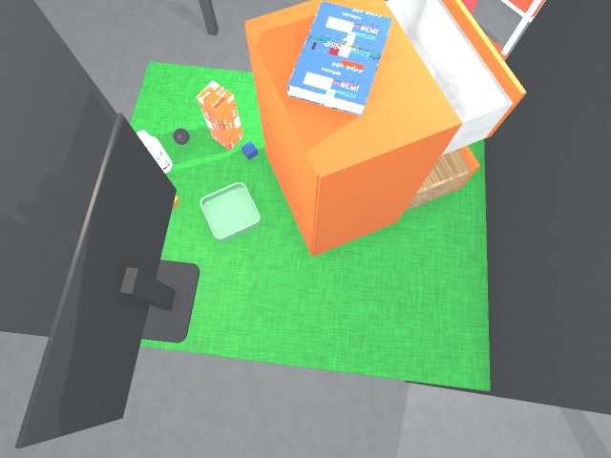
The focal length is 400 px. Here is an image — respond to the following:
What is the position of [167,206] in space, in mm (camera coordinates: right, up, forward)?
(-364, 59, 1061)

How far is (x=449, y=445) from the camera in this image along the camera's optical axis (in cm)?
182.4

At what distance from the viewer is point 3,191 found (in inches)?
46.24

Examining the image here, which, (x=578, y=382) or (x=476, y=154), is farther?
(x=476, y=154)

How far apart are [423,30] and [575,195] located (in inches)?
19.63

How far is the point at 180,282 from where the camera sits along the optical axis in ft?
3.692

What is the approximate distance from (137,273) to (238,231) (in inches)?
13.72

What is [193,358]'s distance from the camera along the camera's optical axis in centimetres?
193.6

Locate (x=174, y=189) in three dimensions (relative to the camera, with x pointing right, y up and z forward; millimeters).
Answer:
(-358, 108, 1096)

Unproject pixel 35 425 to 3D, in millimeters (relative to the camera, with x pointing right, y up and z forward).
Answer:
(-417, -303, 620)

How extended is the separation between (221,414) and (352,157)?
1598 millimetres

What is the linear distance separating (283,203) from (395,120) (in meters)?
0.566

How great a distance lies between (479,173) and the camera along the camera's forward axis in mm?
1254

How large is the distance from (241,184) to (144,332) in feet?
1.618

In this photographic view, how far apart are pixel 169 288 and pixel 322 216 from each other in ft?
1.591

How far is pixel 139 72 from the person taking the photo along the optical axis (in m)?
2.470

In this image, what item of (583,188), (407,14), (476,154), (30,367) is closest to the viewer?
(583,188)

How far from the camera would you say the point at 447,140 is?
0.756 meters

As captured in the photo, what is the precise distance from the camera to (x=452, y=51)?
87.2 cm

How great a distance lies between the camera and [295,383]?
190.3 cm

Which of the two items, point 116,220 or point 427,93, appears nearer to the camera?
point 427,93

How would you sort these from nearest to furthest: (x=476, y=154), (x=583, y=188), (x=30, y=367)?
(x=583, y=188) < (x=476, y=154) < (x=30, y=367)
